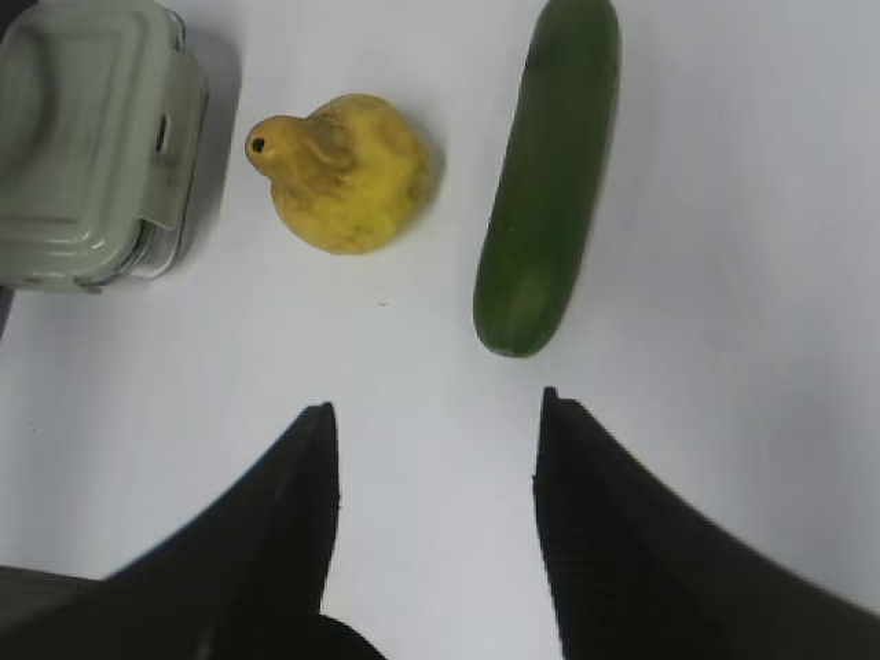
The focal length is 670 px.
### To drag the cucumber away from the pear, should I pull it leftward in the picture?
no

### If the pear had been mistakenly moved to exactly where the cucumber is, which way would it need to go back in the image, left or right?
left

### Which way should the wrist camera pan, left or right, to push the lunch box at <90, 145> out of the image soonest?
right

